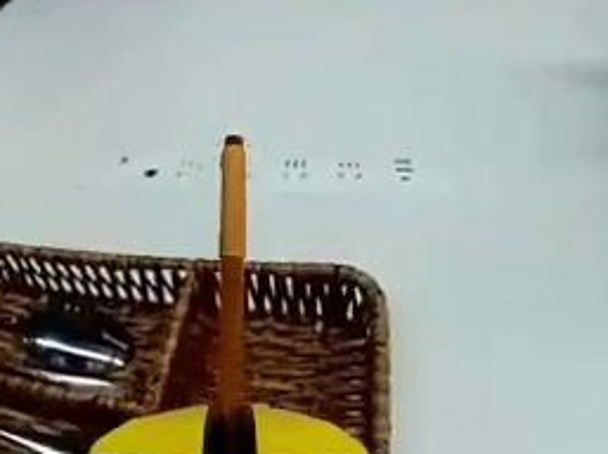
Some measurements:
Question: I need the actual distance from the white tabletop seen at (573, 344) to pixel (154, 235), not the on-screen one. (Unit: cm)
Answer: 28.9cm.

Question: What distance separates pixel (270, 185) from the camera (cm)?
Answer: 37.6cm.

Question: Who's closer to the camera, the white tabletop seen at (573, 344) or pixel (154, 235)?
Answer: The white tabletop seen at (573, 344).

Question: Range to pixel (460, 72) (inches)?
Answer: 19.8in.

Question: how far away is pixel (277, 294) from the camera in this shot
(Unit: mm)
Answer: 263mm.

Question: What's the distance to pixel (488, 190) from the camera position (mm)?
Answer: 369mm.

